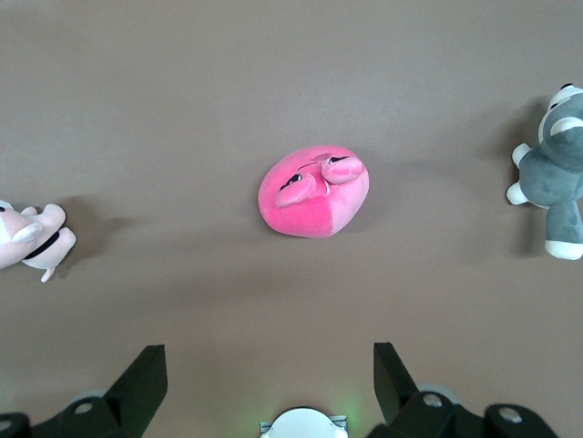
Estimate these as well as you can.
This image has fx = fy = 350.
tool-frame move to the toy seen at (314, 191) - 4.4 centimeters to the right, 6.1 centimeters up, 35.5 centimeters forward
